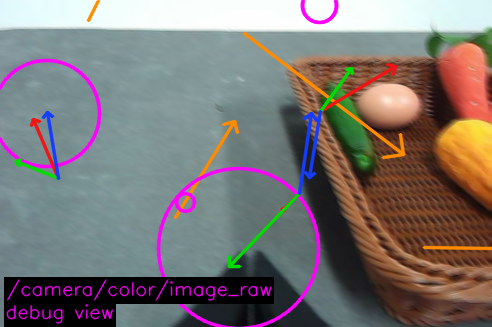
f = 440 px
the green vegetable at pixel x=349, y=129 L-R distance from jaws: Right: 8.0 cm.
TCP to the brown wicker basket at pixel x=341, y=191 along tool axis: 12.3 cm.
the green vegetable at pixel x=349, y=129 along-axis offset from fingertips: 24.4 cm.
